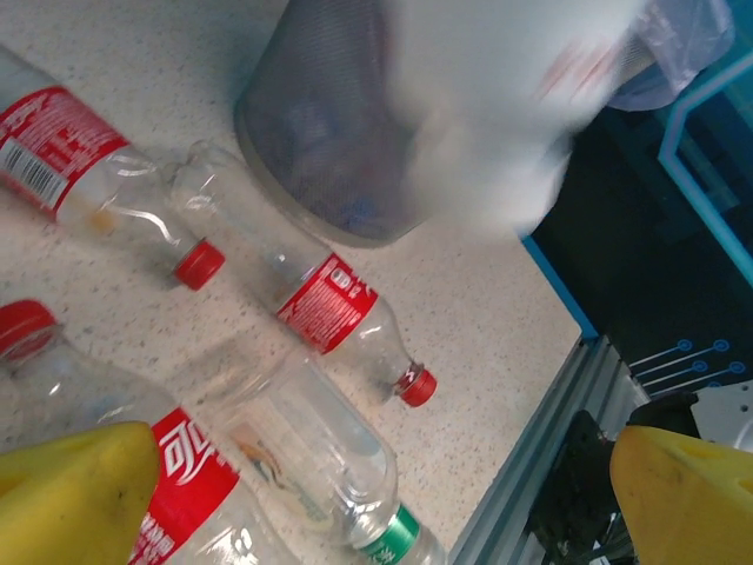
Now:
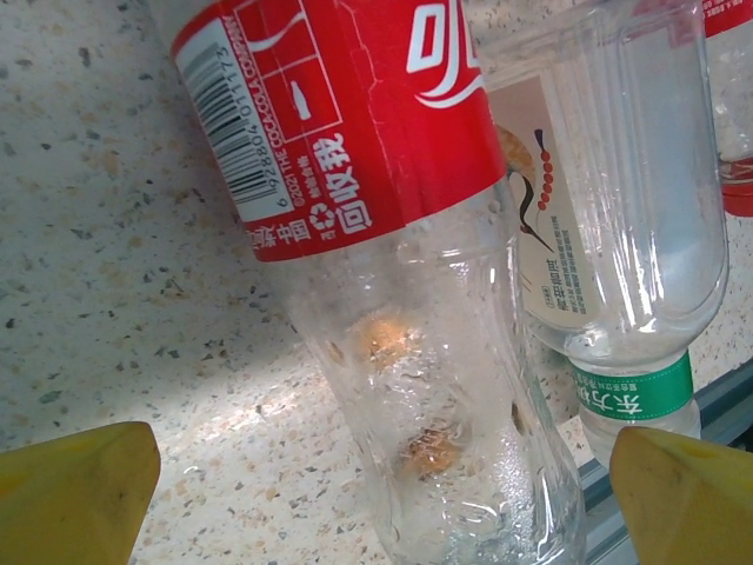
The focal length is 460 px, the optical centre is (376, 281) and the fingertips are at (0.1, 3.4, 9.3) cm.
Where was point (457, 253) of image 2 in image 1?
[216, 539]
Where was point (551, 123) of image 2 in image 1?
[261, 437]
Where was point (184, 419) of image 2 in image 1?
out of view
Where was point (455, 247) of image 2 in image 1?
[215, 536]
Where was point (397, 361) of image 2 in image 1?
out of view
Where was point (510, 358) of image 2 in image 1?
out of view
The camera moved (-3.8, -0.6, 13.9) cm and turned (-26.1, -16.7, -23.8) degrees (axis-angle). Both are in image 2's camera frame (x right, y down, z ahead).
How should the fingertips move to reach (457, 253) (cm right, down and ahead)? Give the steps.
In image 1: (216, 539)
Lens distortion: small
Without the rotation = (216, 539) rotated by (26.1, 16.7, 23.8) degrees = (328, 258)
Disparity in x = 328 - 457 = -129 px
Pixels from centre = 328 - 376 = -48 px
Depth = (focal length · move right - pixels from centre · move ahead) / disparity = (460 · (-3.8) - (-48) · 13.9) / (-129) = (-1748 - (-667.2)) / (-129) = -1080.8 / (-129) = 8.4 cm
Right of the camera = (x - centre x) · depth / focal length = (457 - 376) · 8.4 / 460 = 1.5 cm
Down from the camera = (y - centre y) · depth / focal length = (253 - 281) · 8.4 / 460 = -0.5 cm
Offset = (right, down, depth) - fingertips = (1.5, -0.5, 8.4) - (0.1, 3.4, 9.3) = (1.4, -3.9, -0.9) cm
Between the fingers? no
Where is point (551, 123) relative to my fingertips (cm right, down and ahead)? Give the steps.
In image 1: (261, 437)
Lens distortion: small
Without the rotation = (261, 437) rotated by (26.1, 16.7, 23.8) degrees = (390, 196)
Disparity in x = 390 - 551 = -161 px
Pixels from centre = 390 - 376 = 14 px
Depth = (focal length · move right - pixels from centre · move ahead) / disparity = (460 · (-3.8) - 14 · 13.9) / (-161) = (-1748 - 194.6) / (-161) = -1942.6 / (-161) = 12.1 cm
Right of the camera = (x - centre x) · depth / focal length = (551 - 376) · 12.1 / 460 = 4.6 cm
Down from the camera = (y - centre y) · depth / focal length = (123 - 281) · 12.1 / 460 = -4.2 cm
Offset = (right, down, depth) - fingertips = (4.6, -4.2, 12.1) - (0.1, 3.4, 9.3) = (4.5, -7.6, 2.8) cm
Between the fingers? no
